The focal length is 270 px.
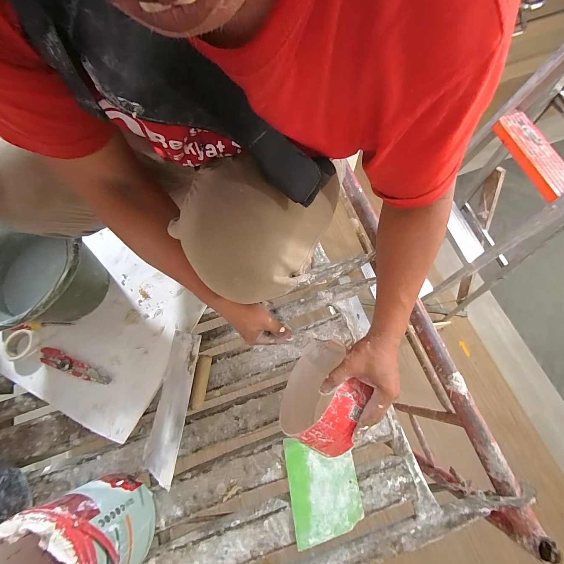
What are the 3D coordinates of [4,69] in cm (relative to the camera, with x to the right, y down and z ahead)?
(-20.2, -15.4, 19.8)

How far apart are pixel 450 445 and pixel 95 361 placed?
2.14 m

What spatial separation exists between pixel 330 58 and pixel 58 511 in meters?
0.60

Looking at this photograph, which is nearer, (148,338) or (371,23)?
(371,23)

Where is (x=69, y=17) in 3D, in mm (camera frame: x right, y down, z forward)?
(-127, -159, 163)

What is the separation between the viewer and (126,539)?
420mm

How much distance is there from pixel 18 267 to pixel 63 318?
0.503 ft

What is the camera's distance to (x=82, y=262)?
51.0 centimetres

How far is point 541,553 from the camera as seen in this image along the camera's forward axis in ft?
1.49

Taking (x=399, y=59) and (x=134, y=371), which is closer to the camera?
(x=399, y=59)

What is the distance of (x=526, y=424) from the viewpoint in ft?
5.89

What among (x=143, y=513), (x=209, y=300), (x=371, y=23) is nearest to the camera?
(x=371, y=23)

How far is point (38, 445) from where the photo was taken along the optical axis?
1.811ft

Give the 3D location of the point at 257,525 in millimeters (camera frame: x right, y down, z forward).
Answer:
(-45, 439, 493)

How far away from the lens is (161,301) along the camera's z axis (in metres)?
0.62

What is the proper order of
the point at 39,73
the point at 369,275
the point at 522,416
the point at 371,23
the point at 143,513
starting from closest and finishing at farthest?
the point at 371,23 < the point at 39,73 < the point at 143,513 < the point at 369,275 < the point at 522,416

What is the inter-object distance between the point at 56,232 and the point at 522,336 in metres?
2.65

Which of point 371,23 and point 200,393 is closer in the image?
point 371,23

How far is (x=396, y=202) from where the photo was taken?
13.51 inches

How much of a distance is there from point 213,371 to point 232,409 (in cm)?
8.7

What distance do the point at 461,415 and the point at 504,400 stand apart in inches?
72.56

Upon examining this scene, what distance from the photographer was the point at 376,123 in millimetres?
225

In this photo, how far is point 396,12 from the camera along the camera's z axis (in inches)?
6.47
